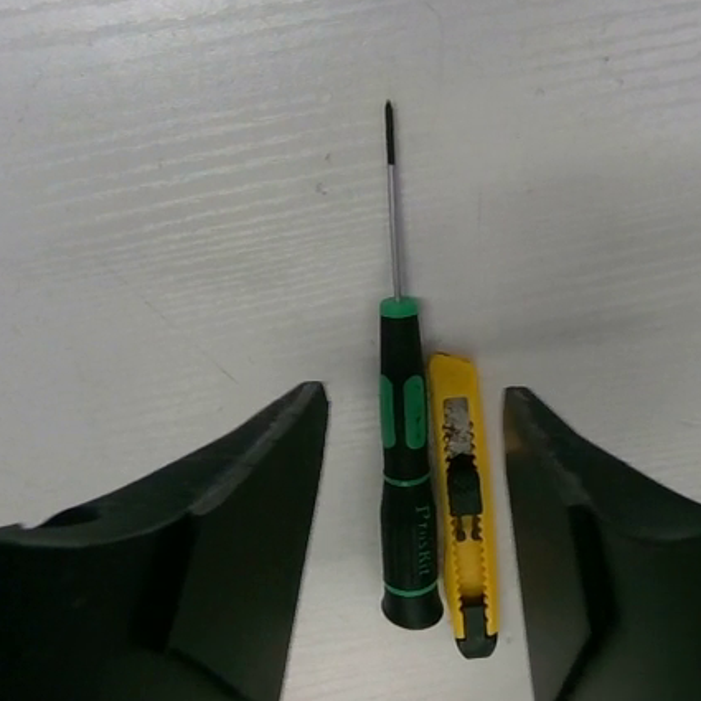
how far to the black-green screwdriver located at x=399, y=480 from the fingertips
3.8 centimeters

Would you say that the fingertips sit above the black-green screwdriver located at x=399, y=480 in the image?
yes

